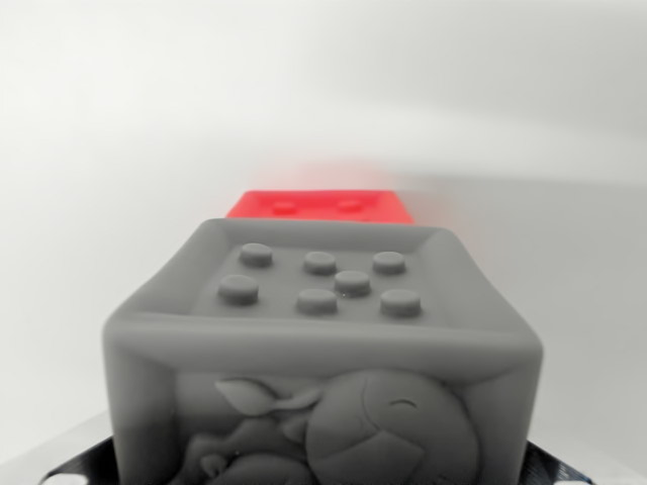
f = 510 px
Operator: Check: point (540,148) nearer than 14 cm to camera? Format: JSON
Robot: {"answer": false}
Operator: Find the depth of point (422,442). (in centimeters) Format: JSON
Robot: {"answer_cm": 7.1}
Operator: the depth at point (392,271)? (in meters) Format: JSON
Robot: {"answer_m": 0.092}
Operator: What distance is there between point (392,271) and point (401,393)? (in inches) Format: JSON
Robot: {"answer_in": 1.1}
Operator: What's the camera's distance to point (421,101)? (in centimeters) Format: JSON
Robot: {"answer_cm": 17.2}
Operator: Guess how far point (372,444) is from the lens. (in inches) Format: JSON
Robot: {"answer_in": 2.8}
